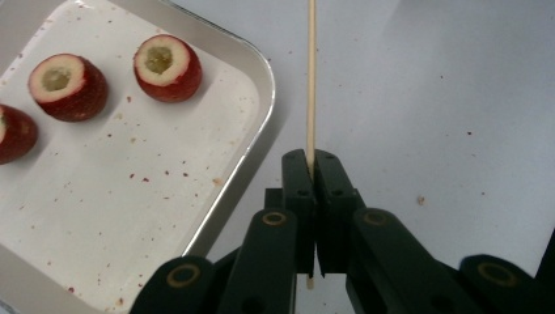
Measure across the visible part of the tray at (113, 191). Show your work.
Real size ≈ 11.3 cm
Edges: (24, 157), (244, 157)
Apparent size = 244 - 24 = 220 px
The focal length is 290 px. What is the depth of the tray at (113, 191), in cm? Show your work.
Depth = focal length * real size / apparent size = 290 * 11.3 / 220 = 14.9 cm
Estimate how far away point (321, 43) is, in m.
0.153
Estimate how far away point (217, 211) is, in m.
0.139
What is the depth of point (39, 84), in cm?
12.8
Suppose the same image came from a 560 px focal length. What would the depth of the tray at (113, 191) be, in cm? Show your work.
Depth = focal length * real size / apparent size = 560 * 11.3 / 220 = 28.8 cm
